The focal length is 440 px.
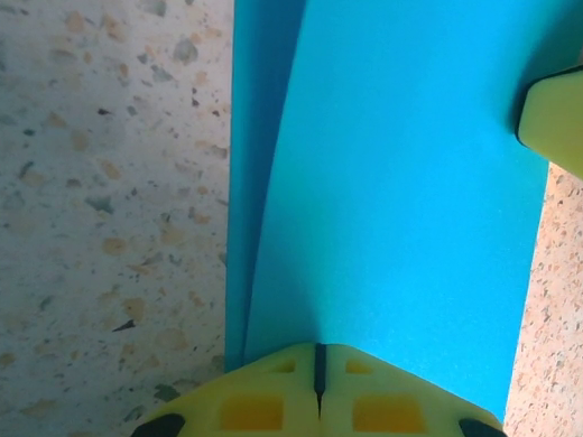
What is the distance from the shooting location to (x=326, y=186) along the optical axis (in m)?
0.08

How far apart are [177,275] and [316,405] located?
0.03m

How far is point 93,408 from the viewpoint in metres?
0.07

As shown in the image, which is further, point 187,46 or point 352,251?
point 352,251

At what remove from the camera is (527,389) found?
152 mm

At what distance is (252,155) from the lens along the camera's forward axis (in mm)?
75

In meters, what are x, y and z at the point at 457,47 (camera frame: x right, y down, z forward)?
(0.036, -0.037, 0.091)

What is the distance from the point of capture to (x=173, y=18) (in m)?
0.06

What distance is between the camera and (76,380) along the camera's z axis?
0.07 metres

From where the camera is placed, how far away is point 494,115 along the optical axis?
0.10 m

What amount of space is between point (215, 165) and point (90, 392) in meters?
0.04

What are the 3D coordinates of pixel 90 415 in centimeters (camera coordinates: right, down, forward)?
(-3.3, 3.2, 7.3)

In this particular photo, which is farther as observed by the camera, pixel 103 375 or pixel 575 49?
pixel 575 49

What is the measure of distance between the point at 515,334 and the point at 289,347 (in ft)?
0.29

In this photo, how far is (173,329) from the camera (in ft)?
0.25

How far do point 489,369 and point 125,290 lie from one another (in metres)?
0.11

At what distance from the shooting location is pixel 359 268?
0.09 m

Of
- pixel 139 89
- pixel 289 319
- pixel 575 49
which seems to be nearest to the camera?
pixel 139 89

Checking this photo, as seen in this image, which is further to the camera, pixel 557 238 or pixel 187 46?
pixel 557 238

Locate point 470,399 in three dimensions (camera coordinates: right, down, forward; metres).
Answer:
(0.055, 0.055, 0.131)

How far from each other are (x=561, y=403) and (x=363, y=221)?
0.476 ft

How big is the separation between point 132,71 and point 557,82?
0.09 metres

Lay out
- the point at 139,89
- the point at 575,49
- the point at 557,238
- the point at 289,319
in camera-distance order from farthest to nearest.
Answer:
1. the point at 557,238
2. the point at 575,49
3. the point at 289,319
4. the point at 139,89
